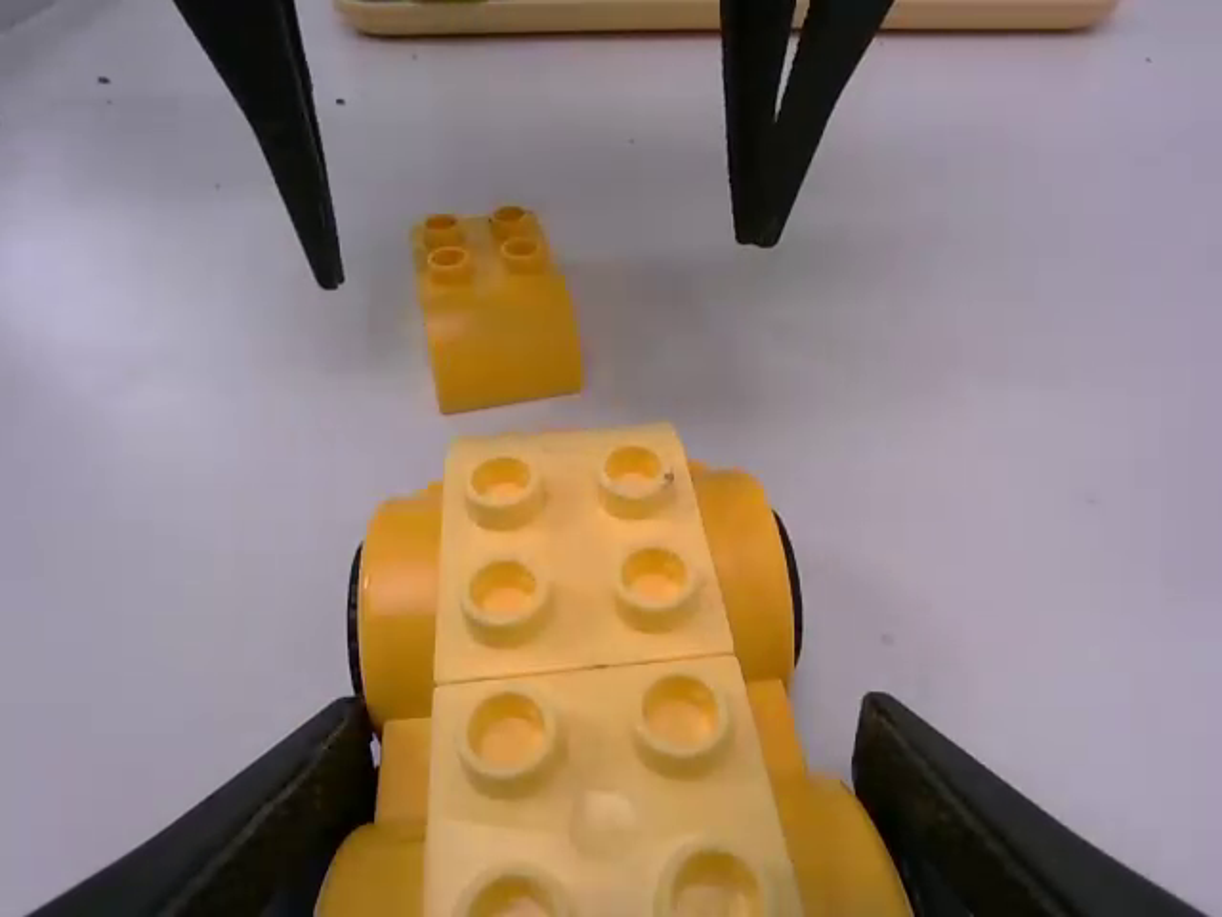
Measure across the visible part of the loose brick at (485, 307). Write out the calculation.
True span ≈ 3.1 cm
Opposite edges: (424, 318), (567, 294)
Apparent span = √((567 − 424)² + (318 − 294)²) = 145 px
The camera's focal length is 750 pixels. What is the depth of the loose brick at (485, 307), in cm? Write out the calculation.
Distance from the camera = focal length × true span / apparent span = 750 × 3.1 / 145 = 16.0 cm
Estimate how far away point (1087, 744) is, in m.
0.11
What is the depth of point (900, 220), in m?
0.22
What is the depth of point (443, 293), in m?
0.16
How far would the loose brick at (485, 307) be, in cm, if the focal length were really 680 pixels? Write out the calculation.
Distance from the camera = focal length × true span / apparent span = 680 × 3.1 / 145 = 14.5 cm
